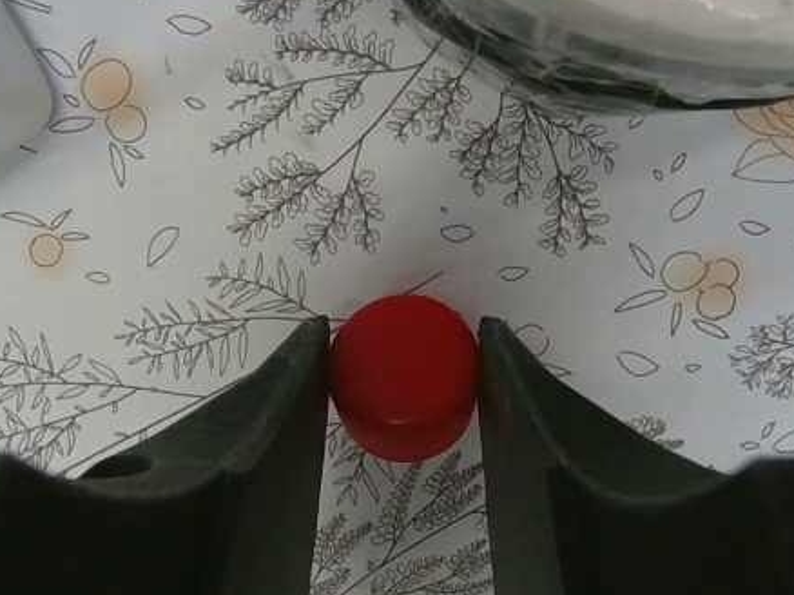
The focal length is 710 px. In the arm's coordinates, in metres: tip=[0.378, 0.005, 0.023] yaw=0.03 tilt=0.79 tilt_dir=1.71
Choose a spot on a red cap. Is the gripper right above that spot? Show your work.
Red cap: pixel (405, 360)
Where the gripper would land: (405, 337)
Offset right in the image: about 0.000 m
Offset up in the image: about -0.003 m
Image right, in the arm's axes = (cos(yaw), sin(yaw)) = (cos(0.03), sin(0.03)) = (1.000, 0.030)
Image up, in the arm's axes = (-sin(yaw), cos(yaw)) = (-0.030, 1.000)
Move = offset right * image right + offset up * image up = 0.000 * (1.000, 0.030) + (-0.003) * (-0.030, 1.000) = (0.000, -0.003) m
Goal = tip + move = (0.378, 0.005) + (0.000, -0.003) = (0.378, 0.002) m
Length of the move = sqrt(0.000^2 + (-0.003)^2) = 0.003 m
Lined up (within 0.02 m)? 0.003 < 0.02, so yes
